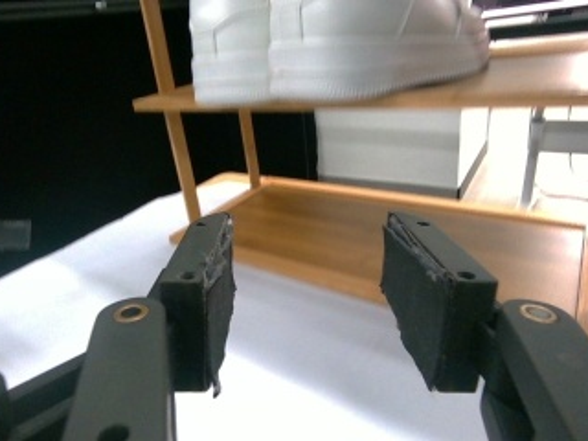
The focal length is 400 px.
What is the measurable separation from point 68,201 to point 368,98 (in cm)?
122.1

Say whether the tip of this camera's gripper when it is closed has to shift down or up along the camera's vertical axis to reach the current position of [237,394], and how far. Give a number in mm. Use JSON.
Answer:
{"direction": "down", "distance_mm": 128}

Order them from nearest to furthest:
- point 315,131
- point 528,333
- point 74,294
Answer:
point 528,333, point 74,294, point 315,131

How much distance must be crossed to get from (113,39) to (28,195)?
23.03 inches

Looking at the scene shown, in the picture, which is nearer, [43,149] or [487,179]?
[43,149]

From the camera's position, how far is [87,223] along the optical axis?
130.1 centimetres

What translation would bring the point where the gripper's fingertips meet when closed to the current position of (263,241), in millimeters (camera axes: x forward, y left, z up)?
(391, 42, -20)

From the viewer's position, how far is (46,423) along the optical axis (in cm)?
5.6

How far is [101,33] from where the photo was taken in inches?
50.00

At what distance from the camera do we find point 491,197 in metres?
1.93

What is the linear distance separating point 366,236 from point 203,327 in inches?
16.87

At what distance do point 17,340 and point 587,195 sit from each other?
221.1 cm

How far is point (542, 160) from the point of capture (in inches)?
75.19

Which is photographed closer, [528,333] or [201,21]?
[528,333]

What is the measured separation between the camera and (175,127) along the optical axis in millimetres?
498

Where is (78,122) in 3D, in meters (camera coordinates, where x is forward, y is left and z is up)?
(1.236, 0.688, 0.314)

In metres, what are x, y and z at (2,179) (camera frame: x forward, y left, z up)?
(1.088, 0.827, 0.117)

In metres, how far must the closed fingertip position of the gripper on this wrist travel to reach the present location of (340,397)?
0.22

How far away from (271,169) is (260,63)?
5.352 ft

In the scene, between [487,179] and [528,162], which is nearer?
[528,162]

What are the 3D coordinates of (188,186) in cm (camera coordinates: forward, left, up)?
(53.5, 14.3, 4.6)

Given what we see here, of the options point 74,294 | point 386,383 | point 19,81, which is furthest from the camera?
point 19,81

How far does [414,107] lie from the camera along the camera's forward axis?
0.970 feet

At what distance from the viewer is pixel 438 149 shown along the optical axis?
188.4 centimetres

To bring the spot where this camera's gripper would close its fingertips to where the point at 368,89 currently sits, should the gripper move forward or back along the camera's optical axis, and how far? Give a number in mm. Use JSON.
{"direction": "forward", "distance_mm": 179}

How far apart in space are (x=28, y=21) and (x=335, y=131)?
1380 millimetres

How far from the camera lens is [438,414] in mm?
276
